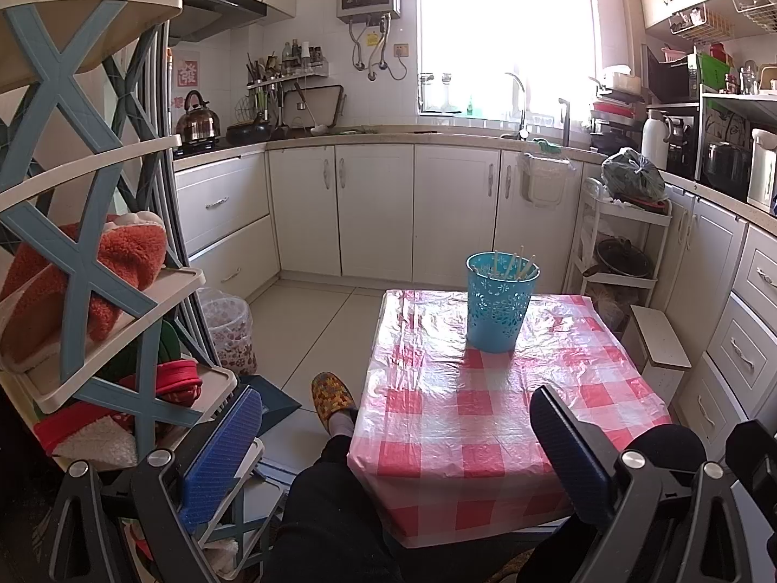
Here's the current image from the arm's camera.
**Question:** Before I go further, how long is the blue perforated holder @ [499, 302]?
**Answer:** Roughly 19.1 cm at its longest.

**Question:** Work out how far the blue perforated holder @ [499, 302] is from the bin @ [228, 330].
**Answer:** About 84.2 cm apart.

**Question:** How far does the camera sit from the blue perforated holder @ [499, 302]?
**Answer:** It's roughly 54.0 cm from the lens.

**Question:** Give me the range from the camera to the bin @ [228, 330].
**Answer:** 98.1 cm or so.

